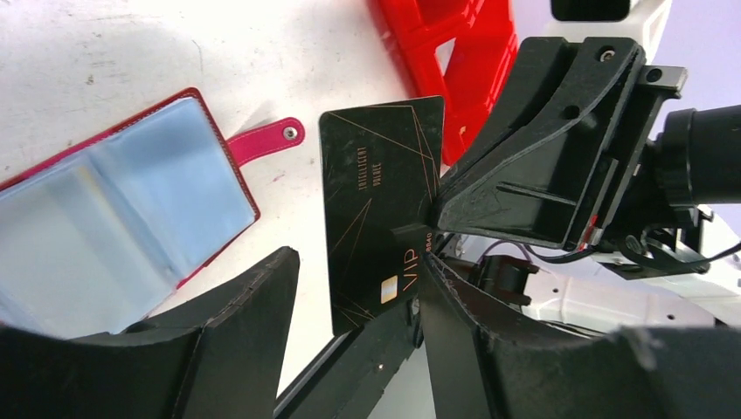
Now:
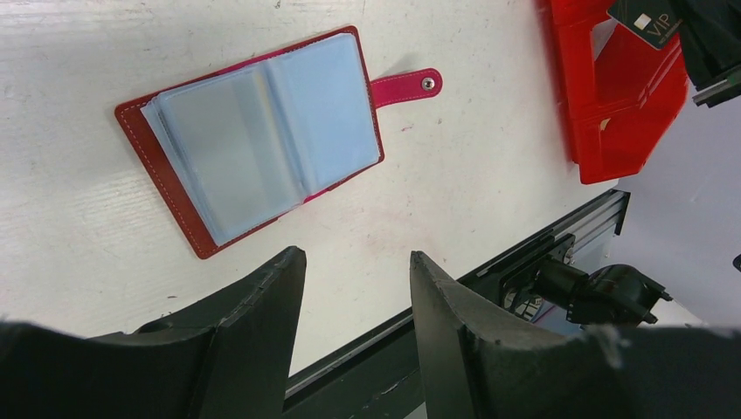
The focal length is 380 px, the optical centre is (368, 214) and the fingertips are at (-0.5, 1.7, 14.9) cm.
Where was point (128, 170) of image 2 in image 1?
out of view
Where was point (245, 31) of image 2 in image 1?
[52, 118]
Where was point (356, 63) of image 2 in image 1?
[204, 125]
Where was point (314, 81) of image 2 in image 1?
[157, 157]
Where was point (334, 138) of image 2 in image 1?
[197, 211]
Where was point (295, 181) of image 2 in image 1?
[161, 269]
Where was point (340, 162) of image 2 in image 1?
[211, 234]
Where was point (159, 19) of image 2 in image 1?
out of view
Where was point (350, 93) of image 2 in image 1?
[205, 158]
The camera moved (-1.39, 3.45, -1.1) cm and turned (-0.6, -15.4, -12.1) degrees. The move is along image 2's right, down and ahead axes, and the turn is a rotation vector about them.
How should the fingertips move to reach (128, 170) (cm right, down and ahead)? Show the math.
Match in image 1: out of view, so can't triangulate
Depth ~ 20.6 cm
Right of the camera ~ -13.2 cm
Down from the camera ~ -2.4 cm
Offset = (right, down, depth) - fingertips = (-13.2, -2.4, 20.6) - (-0.5, 1.7, 14.9) = (-12.7, -4.1, 5.7) cm
Would closing now pinch that exact spot? no
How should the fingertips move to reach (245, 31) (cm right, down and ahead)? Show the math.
Match in image 1: (52, 118)
Lens distortion: small
Without the rotation = (52, 118) rotated by (0.6, 15.4, 12.1) degrees = (217, 84)
Disparity in y = 84 - 31 = 53 px
Pixels from centre = 84 - 214 = -130 px
Depth = (focal length * move down - pixels from centre * move ahead) / disparity = (380 * 3.45 - (-130) * (-1.1)) / 53 = (1311 - 143) / 53 = 1168 / 53 = 22.0 cm
Right of the camera ~ -7.2 cm
Down from the camera ~ -10.8 cm
Offset = (right, down, depth) - fingertips = (-7.2, -10.8, 22.0) - (-0.5, 1.7, 14.9) = (-6.7, -12.5, 7.1) cm
Would closing now pinch that exact spot? no
